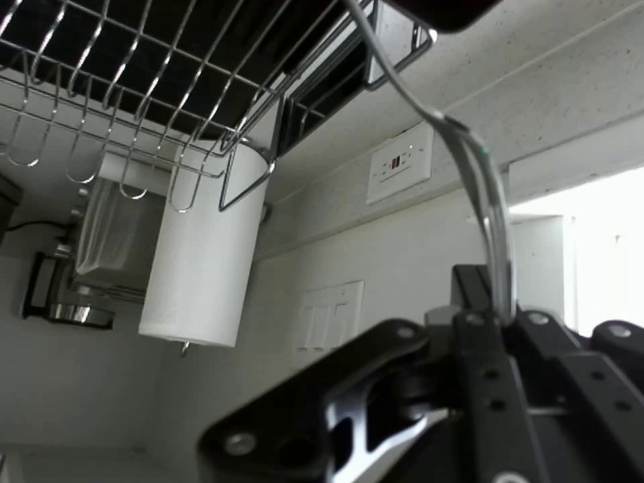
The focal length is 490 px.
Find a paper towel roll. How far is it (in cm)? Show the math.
Position in the image: (213, 261)
Endpoints: (159, 232), (253, 253)
Size in pixels = sqrt((253 - 159)^2 + (253 - 232)^2) = 96 px
True size ≈ 12.8 cm
Depth = focal length * true size / size in pixels = 490 * 12.8 / 96 = 65.3 cm
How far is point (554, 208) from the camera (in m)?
0.423
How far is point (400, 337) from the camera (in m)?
0.117
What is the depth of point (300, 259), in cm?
83.4
